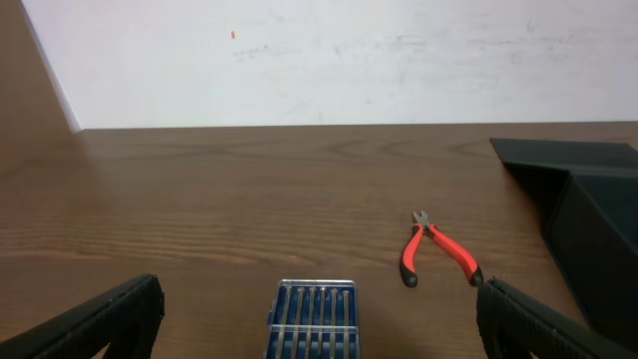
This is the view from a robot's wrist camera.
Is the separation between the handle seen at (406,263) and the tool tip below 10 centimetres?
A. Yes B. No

B

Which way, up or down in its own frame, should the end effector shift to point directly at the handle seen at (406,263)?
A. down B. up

A

